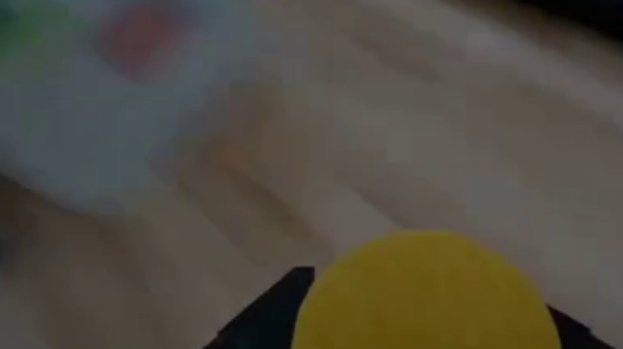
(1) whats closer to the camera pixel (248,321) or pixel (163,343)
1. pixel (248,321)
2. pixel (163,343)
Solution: 1.
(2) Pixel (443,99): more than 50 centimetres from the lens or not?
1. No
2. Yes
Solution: 1.
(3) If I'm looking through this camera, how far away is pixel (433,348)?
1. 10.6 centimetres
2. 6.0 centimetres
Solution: 2.
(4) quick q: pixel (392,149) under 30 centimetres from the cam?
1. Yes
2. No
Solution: 1.
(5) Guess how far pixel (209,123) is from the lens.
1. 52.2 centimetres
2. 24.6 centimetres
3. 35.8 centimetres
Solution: 2.
